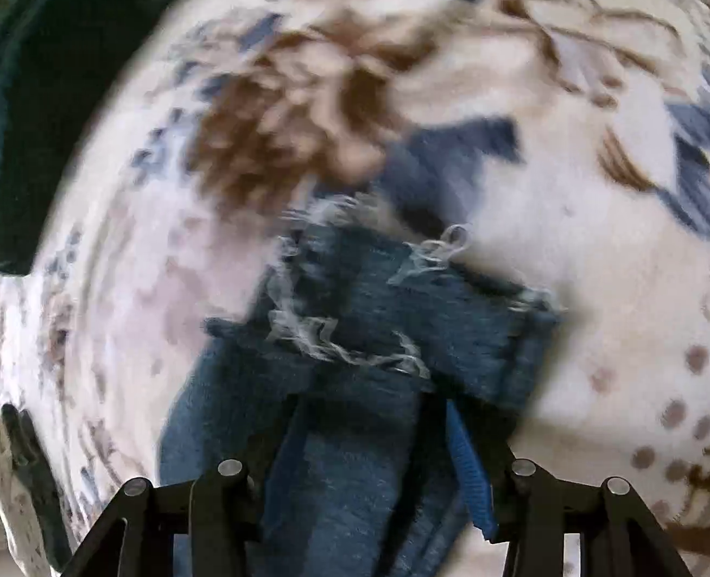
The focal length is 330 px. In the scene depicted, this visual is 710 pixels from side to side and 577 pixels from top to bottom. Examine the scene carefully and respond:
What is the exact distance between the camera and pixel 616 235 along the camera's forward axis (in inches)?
3.27

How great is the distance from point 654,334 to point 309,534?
14.1cm

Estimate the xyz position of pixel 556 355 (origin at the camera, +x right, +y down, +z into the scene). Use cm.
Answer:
(6.2, 2.0, 8.8)

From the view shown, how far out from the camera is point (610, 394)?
0.077 metres

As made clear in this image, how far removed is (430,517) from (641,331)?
3.71 inches

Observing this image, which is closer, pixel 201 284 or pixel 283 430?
pixel 283 430

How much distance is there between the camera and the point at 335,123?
133mm

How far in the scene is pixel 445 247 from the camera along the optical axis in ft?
0.352

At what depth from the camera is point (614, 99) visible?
84 mm

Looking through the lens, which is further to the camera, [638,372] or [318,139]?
[318,139]

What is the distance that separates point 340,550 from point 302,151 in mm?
162

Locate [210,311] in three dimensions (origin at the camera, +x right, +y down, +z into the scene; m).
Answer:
(-0.068, 0.010, 0.146)

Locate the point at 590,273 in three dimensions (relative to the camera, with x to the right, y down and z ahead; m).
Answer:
(0.074, -0.006, 0.086)

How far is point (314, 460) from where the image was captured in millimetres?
105

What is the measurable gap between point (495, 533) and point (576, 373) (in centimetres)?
5.6

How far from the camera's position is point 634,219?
80mm

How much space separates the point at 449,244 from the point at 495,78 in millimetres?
76

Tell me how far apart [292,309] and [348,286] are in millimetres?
22

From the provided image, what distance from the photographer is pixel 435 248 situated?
0.355 feet

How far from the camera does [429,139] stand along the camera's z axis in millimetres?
115
